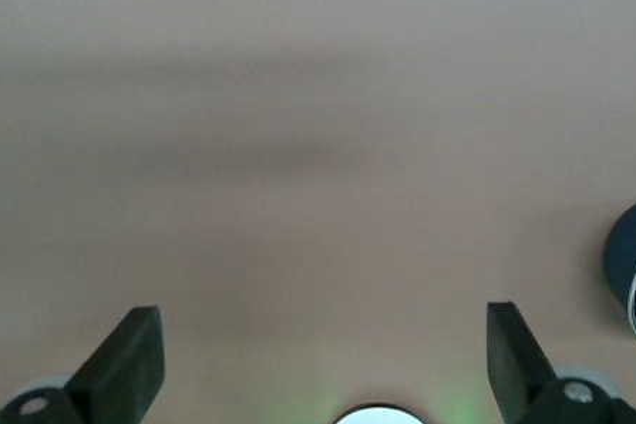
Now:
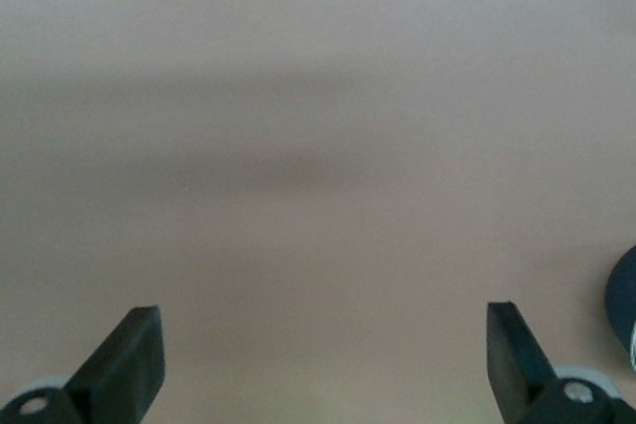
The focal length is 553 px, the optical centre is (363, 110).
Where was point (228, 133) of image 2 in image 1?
[224, 91]
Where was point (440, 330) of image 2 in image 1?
[438, 290]
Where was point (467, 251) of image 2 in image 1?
[466, 210]
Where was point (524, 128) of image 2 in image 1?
[525, 86]
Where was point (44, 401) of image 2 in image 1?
on the gripper
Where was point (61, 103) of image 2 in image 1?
[54, 61]
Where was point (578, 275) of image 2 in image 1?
[576, 234]
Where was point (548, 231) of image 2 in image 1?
[547, 190]
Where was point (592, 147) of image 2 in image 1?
[593, 105]
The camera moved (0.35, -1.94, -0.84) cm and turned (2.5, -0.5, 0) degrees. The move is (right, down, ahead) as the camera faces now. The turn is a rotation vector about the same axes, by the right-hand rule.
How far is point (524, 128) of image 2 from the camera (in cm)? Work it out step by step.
Same point in image 1: (525, 86)
Lens distortion: small
Without the rotation = (525, 86) rotated by (-2.5, 0.5, 0) degrees = (530, 110)
Parallax in y = 110 - 128 = -18 px
Pixels from centre = 110 - 110 = 0 px
Depth = (focal length × move down - pixels from centre × move ahead) / parallax = (553 × (-1.94) - 0 × (-0.84)) / (-18) = (-1072.82 - 0) / (-18) = -1072.82 / (-18) = 59.6 cm
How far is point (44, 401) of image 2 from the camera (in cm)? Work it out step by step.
Same point in image 1: it moves with the camera, so can't triangulate
Estimated depth ≈ 10.4 cm
